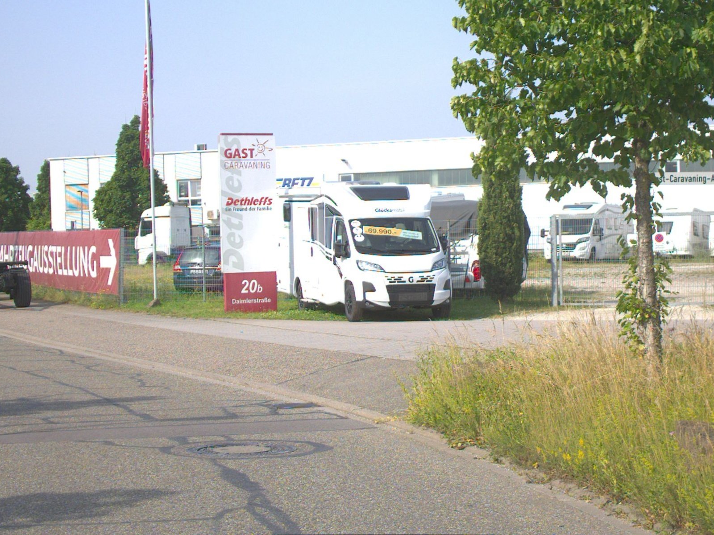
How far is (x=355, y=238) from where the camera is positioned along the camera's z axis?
101 ft

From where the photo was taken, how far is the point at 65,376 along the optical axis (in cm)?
2032

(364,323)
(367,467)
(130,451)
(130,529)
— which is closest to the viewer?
(130,529)

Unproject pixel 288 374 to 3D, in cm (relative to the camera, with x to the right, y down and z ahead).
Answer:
(-87, 134, 1938)

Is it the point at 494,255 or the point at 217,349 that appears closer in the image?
the point at 217,349

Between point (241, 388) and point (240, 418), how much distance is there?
359cm

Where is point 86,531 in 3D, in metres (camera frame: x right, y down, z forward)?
(-1.50, 1.46, 8.52)

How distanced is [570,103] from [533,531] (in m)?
3.68

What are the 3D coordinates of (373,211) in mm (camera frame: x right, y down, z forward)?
(339, -1120, 30814)

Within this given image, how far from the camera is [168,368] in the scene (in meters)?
21.4

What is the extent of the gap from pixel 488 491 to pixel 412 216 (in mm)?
21328

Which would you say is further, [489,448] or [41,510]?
[489,448]

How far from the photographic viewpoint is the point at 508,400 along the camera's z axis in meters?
11.7

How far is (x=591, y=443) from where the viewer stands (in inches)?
395

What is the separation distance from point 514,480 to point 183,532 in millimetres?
2776

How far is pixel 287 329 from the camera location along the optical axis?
28277 millimetres

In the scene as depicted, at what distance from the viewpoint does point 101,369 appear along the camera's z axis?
21619mm

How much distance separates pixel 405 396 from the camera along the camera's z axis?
15893 millimetres

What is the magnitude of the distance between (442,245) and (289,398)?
46.0 ft

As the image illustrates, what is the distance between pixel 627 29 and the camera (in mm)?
10932

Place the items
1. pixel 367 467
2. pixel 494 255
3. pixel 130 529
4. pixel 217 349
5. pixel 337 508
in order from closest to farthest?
1. pixel 130 529
2. pixel 337 508
3. pixel 367 467
4. pixel 217 349
5. pixel 494 255

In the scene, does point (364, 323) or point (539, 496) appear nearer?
point (539, 496)

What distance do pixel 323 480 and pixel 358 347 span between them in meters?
12.7
